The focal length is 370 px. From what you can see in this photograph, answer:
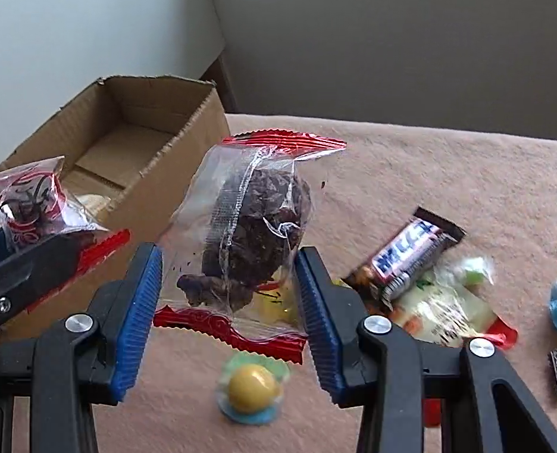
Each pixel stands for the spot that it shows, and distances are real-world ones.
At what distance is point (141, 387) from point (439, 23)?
2.289 ft

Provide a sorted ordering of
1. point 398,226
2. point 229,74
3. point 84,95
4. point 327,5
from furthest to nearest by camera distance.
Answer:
point 229,74
point 327,5
point 84,95
point 398,226

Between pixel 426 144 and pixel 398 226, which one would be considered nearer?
pixel 398 226

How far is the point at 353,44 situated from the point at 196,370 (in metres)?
0.655

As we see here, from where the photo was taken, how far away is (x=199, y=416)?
0.591ft

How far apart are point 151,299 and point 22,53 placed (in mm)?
399

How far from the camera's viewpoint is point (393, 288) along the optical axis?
0.188m

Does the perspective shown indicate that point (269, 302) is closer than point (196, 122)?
Yes

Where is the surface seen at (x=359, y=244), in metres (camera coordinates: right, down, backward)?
(0.053, 0.013, -0.237)

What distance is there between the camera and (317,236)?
24.6 centimetres

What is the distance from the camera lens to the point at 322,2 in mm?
594

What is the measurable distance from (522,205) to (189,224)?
0.236 meters

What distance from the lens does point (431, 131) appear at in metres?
0.286

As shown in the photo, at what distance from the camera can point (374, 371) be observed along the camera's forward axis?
7.4 centimetres

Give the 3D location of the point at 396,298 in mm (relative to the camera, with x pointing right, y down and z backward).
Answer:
(65, 41, -194)

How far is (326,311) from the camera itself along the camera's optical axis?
9.0 cm

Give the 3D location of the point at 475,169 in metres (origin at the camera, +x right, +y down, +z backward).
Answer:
(0.155, -0.037, -0.253)

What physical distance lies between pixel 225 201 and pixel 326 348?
0.053m

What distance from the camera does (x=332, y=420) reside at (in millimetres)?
171

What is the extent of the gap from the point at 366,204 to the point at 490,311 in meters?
0.116

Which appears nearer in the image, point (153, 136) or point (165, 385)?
point (165, 385)

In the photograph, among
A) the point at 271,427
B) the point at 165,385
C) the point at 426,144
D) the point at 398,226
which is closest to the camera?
the point at 271,427

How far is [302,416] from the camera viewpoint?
175mm
